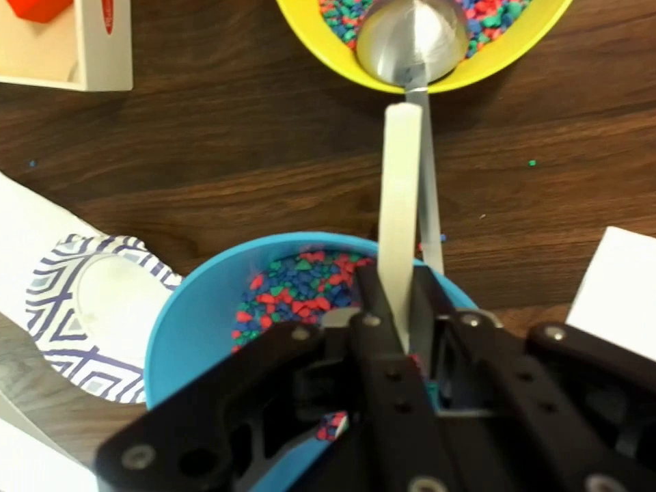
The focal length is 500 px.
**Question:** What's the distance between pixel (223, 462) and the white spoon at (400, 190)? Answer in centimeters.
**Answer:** They're about 10.2 centimeters apart.

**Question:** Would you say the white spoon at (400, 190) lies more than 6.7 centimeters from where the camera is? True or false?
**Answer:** true

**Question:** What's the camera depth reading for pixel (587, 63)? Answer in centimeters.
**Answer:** 33.6 centimeters from the camera.

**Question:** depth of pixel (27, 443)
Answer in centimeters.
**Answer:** It's roughly 73.6 centimeters from the lens.

